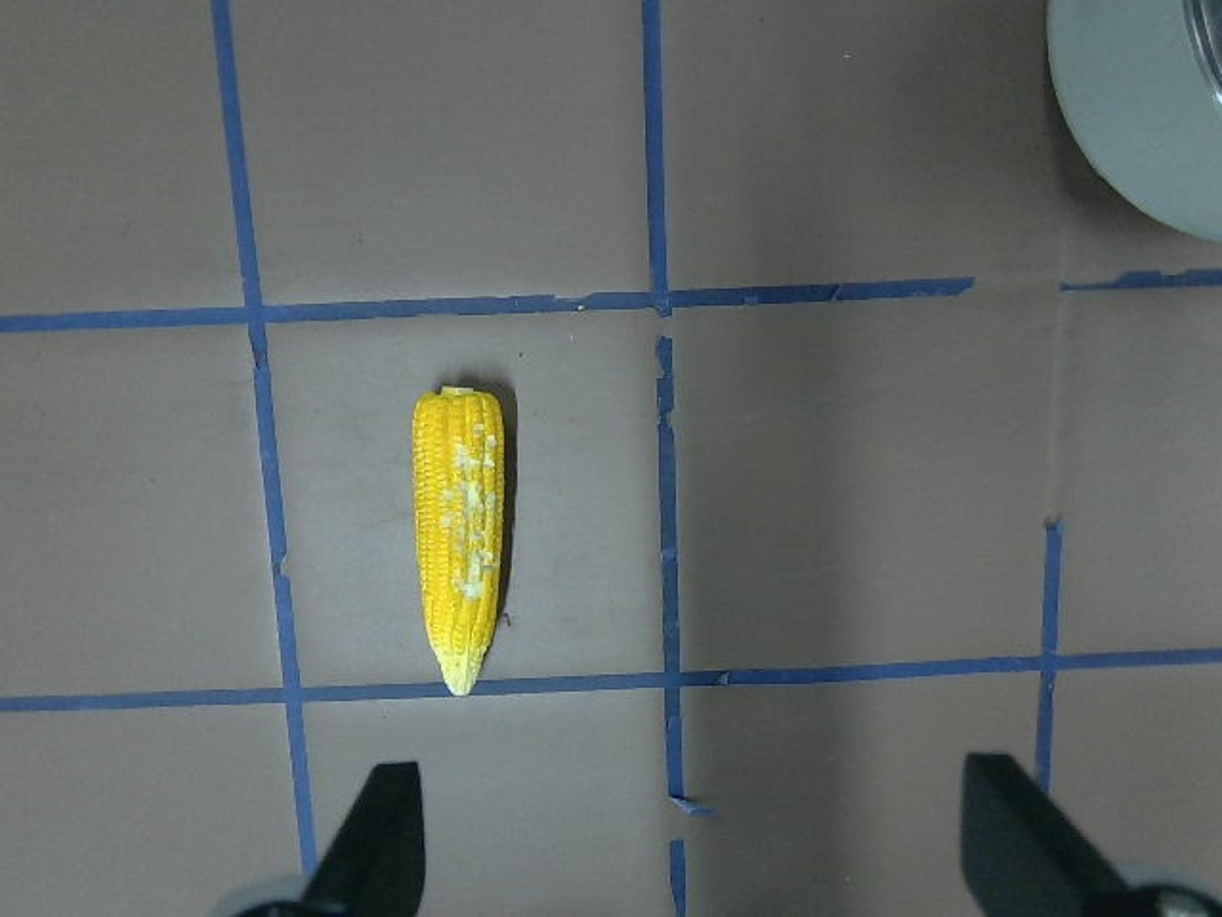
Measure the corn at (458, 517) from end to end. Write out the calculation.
Physical size ≈ 18.1 cm
Opposite edges: (458, 388), (458, 694)
Size in the image = 694 - 388 = 306 px
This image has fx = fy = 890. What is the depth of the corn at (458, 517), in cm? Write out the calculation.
Distance = focal length × physical size / size in the image = 890 × 18.1 / 306 = 52.6 cm
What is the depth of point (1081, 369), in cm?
52.5
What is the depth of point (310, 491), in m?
0.533
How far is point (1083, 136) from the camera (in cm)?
47.8
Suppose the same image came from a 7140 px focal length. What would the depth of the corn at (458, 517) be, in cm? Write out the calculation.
Distance = focal length × physical size / size in the image = 7140 × 18.1 / 306 = 422.3 cm
